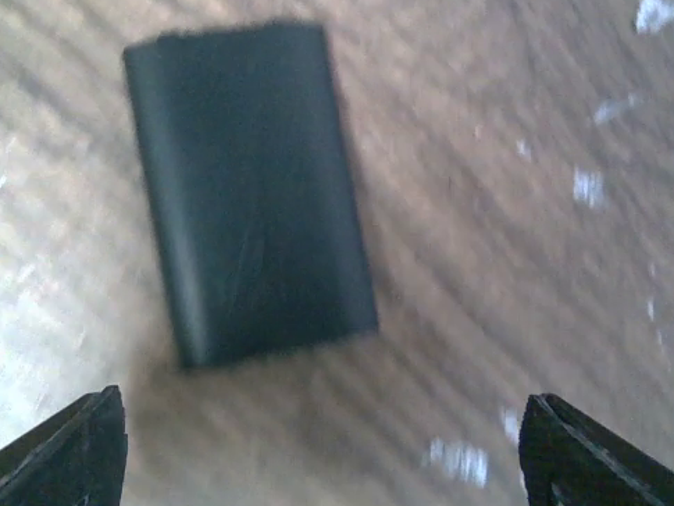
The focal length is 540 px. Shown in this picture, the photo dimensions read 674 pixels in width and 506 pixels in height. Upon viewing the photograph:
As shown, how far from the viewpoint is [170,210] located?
98 millimetres

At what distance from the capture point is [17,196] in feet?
0.327

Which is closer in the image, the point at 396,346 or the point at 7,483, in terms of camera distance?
the point at 7,483

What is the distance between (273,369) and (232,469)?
0.022 m

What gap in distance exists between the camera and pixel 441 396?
0.391 ft

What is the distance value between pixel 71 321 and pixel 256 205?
1.68 inches

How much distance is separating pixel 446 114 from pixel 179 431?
8.5 cm

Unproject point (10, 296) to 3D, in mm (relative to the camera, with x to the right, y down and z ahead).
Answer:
(-62, 8, 101)

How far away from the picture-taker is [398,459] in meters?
0.119

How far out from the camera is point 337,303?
0.334ft

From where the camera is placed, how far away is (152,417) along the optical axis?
0.354ft

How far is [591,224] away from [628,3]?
5.1 cm

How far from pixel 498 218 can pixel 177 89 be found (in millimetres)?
71

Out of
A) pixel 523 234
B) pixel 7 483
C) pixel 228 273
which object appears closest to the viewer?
pixel 7 483

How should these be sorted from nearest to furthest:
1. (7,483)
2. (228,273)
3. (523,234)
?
(7,483) → (228,273) → (523,234)

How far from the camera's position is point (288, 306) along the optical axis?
0.099 m

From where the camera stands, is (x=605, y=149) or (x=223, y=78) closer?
(x=223, y=78)

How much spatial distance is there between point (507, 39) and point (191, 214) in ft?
0.253

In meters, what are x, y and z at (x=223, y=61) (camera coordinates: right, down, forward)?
(-0.021, -0.035, 0.098)

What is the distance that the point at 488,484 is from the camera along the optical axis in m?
0.123

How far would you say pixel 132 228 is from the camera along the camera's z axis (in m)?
0.104

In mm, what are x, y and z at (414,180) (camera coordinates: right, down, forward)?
(16, -15, 115)
